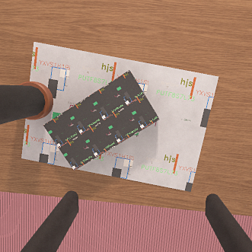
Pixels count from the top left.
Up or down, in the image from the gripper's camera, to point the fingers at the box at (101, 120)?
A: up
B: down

A

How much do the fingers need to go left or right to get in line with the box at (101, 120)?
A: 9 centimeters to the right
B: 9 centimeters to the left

B

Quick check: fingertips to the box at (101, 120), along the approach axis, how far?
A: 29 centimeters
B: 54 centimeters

A

